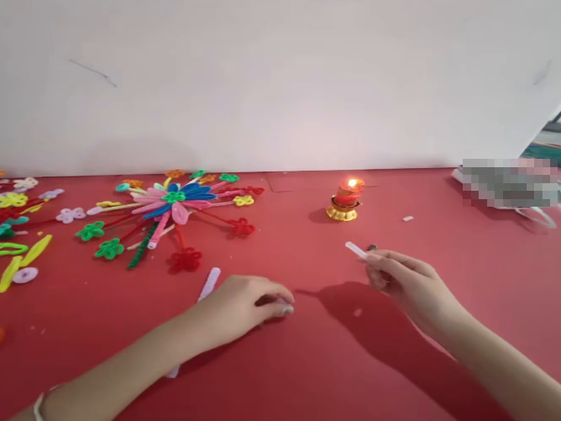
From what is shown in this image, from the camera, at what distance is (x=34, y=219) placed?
44.8 cm

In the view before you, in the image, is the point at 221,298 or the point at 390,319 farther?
the point at 390,319

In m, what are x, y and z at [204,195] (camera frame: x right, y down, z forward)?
(-0.137, -0.036, 0.475)

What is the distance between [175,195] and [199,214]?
0.061m

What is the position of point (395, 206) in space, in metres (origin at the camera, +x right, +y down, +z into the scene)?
(0.216, -0.014, 0.538)

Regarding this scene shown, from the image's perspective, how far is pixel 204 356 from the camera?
29.9 cm

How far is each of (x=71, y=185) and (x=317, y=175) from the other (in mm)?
526

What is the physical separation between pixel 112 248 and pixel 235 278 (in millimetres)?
213

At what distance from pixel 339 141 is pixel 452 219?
0.281 meters

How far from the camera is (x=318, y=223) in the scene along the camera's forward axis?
488 mm

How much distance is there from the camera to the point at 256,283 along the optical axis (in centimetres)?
29.9

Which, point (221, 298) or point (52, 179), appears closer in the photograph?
point (221, 298)

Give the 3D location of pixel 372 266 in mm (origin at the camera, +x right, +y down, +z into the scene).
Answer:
(102, 82, 329)

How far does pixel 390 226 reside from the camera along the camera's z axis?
0.495m

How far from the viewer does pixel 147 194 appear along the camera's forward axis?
493 mm

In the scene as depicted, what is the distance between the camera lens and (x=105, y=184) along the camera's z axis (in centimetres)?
53.9

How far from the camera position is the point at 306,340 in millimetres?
321

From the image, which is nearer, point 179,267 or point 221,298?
point 221,298

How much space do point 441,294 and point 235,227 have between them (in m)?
0.281

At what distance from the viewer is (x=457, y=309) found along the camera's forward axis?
282 mm

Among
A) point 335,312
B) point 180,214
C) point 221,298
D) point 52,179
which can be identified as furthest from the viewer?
point 52,179

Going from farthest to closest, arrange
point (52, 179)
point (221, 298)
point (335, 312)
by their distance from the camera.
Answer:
point (52, 179), point (335, 312), point (221, 298)

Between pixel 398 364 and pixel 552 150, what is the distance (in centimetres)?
291.4
